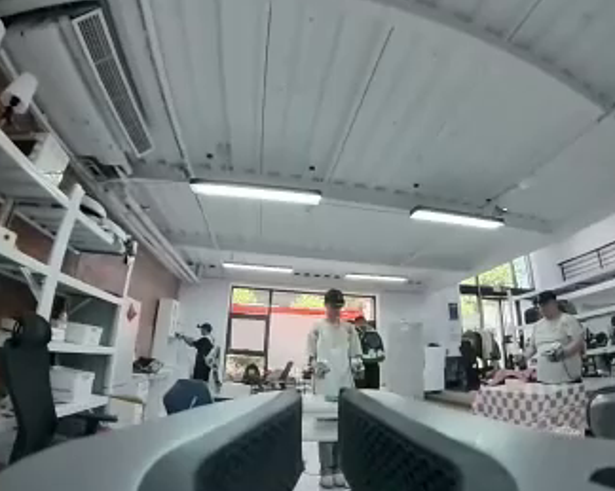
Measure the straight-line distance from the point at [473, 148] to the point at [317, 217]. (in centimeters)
215.6
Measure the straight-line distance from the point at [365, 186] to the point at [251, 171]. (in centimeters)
128.3
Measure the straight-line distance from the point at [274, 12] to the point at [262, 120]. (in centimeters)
95.1
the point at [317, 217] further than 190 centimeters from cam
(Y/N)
Y
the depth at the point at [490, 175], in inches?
106.3
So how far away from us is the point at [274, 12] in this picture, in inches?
56.6
